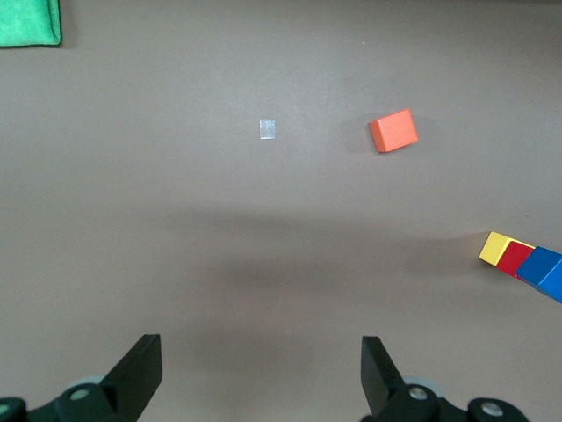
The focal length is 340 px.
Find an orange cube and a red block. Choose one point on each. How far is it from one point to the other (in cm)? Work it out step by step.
Orange cube: at (392, 131), depth ≈ 49.5 cm
Red block: at (515, 254), depth ≈ 49.8 cm
Offset across the image ≈ 25.7 cm
Depth offset = 49.8 − 49.5 = 0.3 cm
Straight-line distance = √(offset across the image² + depth offset²) = √(25.7² + 0.3²) = 25.7 cm
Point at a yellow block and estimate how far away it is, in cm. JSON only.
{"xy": [496, 243], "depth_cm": 54.4}
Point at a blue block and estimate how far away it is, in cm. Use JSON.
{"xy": [539, 270], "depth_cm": 44.1}
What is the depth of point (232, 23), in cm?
50.4
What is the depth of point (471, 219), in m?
0.563
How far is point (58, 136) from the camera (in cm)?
53.4
